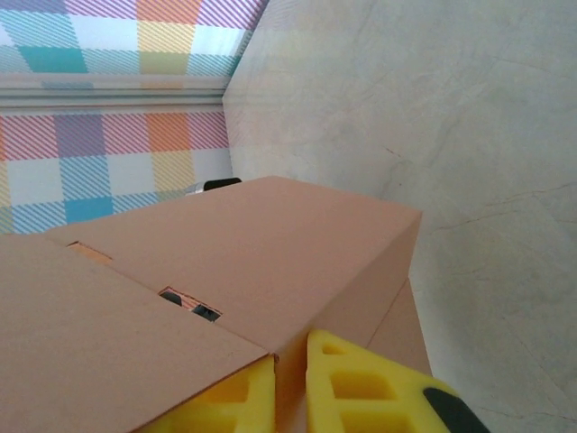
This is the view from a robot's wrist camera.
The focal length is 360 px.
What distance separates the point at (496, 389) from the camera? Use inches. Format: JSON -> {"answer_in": 9}
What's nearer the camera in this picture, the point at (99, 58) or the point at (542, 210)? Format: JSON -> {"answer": "point at (542, 210)"}
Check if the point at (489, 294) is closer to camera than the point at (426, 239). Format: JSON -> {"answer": true}
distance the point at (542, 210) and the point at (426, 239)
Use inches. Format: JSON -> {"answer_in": 3}
